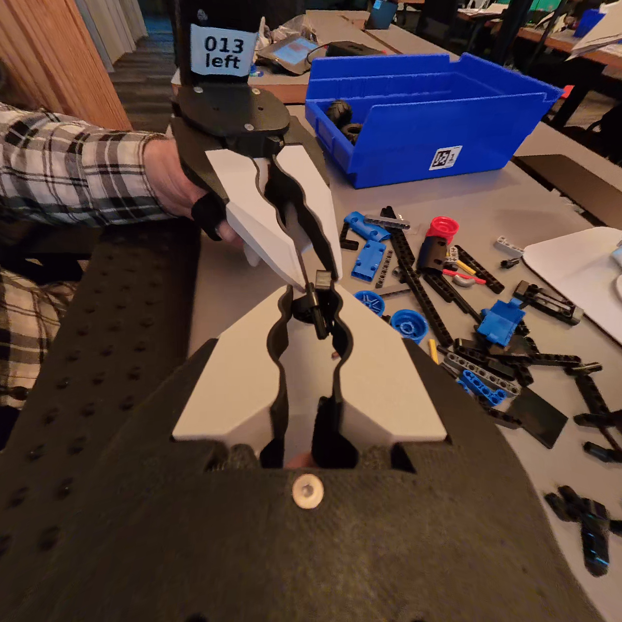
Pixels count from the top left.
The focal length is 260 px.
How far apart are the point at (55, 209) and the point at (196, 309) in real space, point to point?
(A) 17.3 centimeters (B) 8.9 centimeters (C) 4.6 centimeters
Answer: (A) 17.3 centimeters
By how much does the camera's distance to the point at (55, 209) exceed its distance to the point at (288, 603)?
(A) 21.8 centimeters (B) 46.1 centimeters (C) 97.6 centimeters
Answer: (A) 21.8 centimeters
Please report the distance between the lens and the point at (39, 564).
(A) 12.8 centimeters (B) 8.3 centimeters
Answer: (A) 12.8 centimeters
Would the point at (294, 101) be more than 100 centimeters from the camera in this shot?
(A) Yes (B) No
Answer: (B) No
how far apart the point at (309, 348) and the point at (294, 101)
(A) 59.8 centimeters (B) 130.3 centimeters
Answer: (A) 59.8 centimeters
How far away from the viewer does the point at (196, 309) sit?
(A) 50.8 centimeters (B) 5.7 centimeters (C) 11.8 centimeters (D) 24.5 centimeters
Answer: (D) 24.5 centimeters
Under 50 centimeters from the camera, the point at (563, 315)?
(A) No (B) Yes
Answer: (B) Yes
